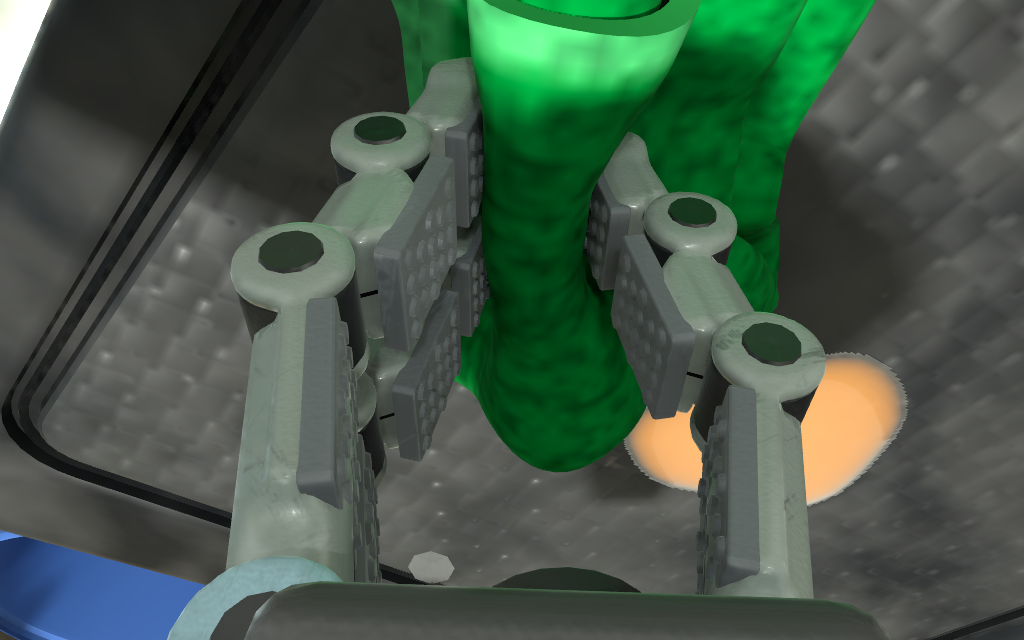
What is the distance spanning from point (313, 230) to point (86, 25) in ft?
0.303

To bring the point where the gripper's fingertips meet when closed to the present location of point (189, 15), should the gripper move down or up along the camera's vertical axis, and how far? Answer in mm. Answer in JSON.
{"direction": "up", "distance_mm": 35}

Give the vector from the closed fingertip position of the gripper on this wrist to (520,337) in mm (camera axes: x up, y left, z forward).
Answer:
(-28, 3, -5)

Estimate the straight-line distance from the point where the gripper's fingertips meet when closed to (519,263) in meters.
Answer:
0.023

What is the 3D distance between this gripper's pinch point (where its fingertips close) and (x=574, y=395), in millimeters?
40

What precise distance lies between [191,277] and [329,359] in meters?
0.130

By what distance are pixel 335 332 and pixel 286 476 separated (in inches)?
0.75

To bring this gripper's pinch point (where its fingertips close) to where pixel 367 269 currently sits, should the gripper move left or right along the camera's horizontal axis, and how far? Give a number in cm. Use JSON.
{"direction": "left", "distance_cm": 2.4}

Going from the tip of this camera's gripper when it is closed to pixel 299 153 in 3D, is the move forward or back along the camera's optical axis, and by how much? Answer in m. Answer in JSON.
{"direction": "forward", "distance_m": 0.025}

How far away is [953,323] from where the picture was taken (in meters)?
0.204

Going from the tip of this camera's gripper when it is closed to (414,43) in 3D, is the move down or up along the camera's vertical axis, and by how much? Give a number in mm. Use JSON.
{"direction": "up", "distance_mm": 29}

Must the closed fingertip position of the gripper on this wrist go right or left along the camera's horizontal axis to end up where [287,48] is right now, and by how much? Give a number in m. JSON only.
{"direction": "left", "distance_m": 0.050}

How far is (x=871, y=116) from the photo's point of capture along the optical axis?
162 millimetres

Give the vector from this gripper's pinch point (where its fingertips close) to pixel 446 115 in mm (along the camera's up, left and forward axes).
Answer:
(7, 15, -26)

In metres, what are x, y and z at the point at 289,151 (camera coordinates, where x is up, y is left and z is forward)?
(0.037, 0.049, 0.169)

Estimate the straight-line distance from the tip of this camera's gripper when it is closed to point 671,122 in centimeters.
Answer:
2.9

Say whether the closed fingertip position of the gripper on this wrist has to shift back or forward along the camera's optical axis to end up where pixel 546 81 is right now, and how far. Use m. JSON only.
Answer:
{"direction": "back", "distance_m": 0.043}

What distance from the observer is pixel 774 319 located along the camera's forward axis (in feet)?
0.344

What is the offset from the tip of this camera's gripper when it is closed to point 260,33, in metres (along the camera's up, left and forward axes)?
(0.034, 0.056, 0.011)

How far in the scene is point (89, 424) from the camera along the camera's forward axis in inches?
9.27
